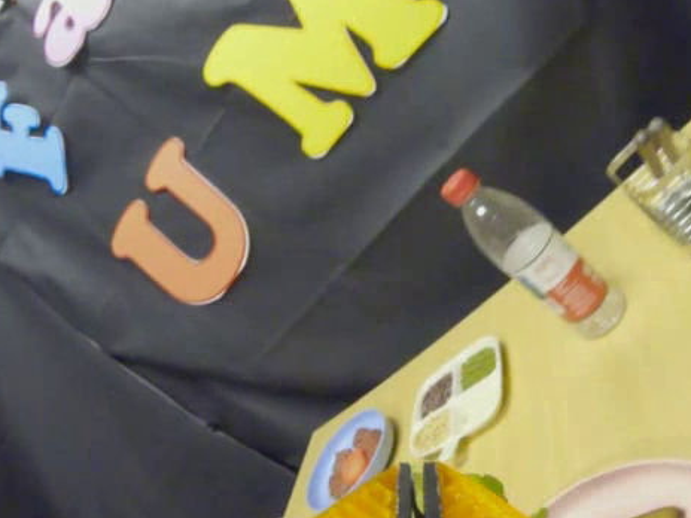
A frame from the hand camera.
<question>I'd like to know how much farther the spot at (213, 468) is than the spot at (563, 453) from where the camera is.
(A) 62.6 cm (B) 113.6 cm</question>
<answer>A</answer>
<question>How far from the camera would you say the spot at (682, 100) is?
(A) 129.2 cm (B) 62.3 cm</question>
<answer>B</answer>
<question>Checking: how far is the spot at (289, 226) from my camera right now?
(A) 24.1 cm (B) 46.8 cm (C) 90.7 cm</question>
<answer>C</answer>
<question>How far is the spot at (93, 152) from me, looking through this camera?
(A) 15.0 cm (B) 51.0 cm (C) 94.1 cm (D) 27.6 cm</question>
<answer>C</answer>
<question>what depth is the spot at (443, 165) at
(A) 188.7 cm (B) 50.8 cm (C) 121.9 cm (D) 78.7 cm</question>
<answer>D</answer>
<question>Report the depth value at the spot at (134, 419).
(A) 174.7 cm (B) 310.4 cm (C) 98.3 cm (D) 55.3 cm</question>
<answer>C</answer>
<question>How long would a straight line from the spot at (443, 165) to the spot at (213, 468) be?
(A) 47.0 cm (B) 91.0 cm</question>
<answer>B</answer>
